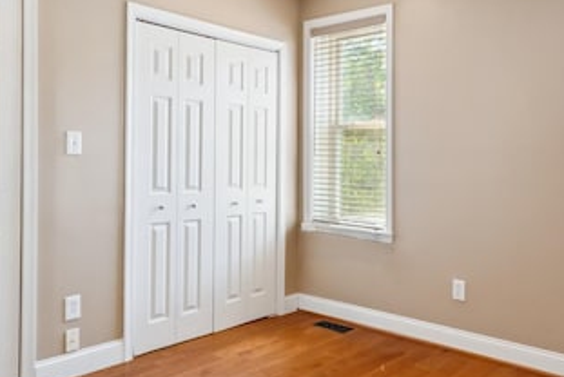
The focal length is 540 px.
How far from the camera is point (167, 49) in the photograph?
3.40 metres

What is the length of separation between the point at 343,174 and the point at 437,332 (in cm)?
130

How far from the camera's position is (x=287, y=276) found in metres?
4.32

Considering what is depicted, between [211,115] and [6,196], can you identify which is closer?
[6,196]

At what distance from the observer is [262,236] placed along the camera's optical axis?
410 centimetres

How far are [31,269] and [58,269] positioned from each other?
0.49ft

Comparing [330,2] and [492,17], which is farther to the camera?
[330,2]

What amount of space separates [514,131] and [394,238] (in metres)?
1.11

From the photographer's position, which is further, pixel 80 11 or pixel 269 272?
pixel 269 272

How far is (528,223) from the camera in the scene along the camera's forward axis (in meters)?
3.06

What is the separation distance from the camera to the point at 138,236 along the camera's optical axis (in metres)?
3.34

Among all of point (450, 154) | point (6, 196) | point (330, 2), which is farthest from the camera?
point (330, 2)

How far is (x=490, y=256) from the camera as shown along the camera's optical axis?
325 centimetres

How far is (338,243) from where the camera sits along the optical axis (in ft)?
13.5

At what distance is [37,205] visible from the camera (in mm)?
2881

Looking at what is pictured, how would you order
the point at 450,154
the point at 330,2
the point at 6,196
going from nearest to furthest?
1. the point at 6,196
2. the point at 450,154
3. the point at 330,2

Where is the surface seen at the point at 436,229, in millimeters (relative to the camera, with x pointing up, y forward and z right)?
(-263, 3508, 1026)

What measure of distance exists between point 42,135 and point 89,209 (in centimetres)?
49

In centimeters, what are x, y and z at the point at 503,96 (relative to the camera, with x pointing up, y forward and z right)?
(56, 313, 134)

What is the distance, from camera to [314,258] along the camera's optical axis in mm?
4278

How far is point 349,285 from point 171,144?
66.0 inches

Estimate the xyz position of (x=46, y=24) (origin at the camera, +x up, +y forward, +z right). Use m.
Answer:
(0.88, 2.86, -1.24)

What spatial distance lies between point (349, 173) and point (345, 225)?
40 centimetres
